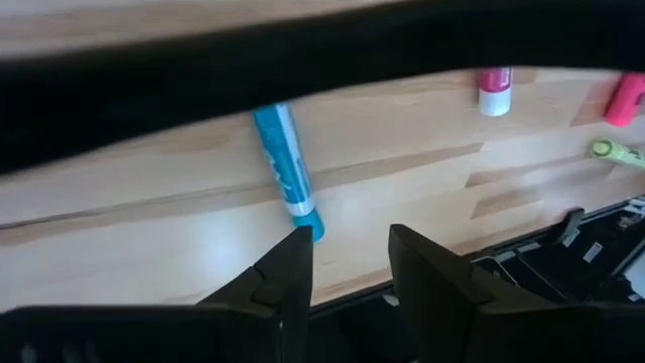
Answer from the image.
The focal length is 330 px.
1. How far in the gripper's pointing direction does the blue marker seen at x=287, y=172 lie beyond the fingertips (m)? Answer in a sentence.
The fingertips would draw level with the blue marker seen at x=287, y=172 after a forward move of 0.063 metres.
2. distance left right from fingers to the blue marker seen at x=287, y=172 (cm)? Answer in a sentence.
The lateral shift required before the jaws line up with the blue marker seen at x=287, y=172 is 2.9 centimetres to the left.
